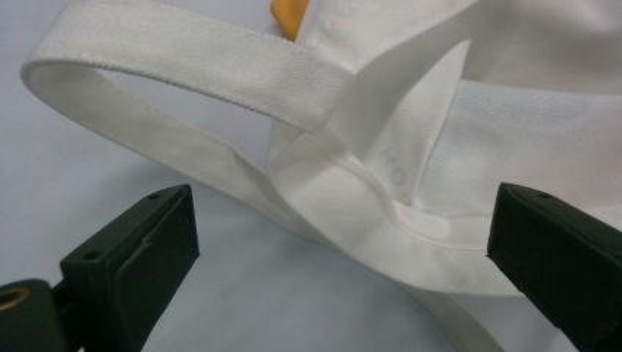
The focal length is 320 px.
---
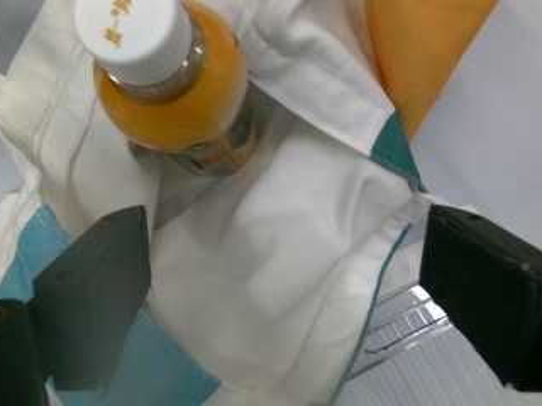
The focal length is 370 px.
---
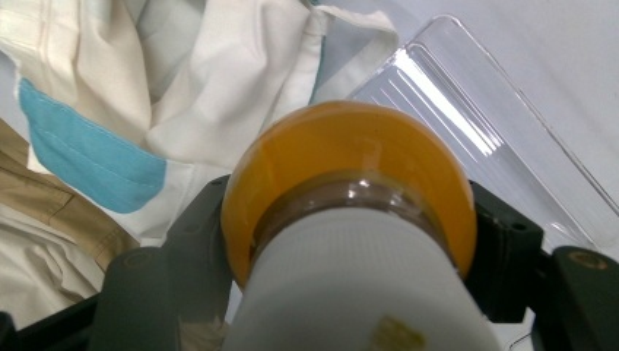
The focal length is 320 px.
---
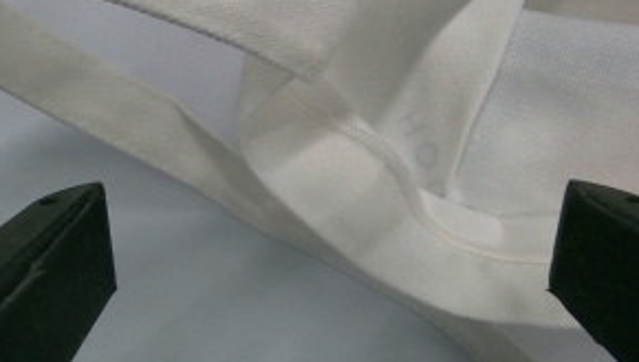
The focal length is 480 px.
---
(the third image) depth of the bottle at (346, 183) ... 6.8 centimetres
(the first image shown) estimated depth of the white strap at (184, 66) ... 9.0 centimetres
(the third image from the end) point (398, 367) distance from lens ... 25.2 centimetres
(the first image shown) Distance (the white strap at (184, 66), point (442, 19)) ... 10.0 centimetres
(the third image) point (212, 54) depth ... 22.4 centimetres
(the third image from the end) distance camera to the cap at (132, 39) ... 9.6 centimetres
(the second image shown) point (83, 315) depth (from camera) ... 6.3 centimetres
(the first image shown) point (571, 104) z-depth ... 13.9 centimetres
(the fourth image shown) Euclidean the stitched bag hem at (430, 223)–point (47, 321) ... 11.0 centimetres
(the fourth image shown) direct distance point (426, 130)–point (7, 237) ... 12.2 centimetres
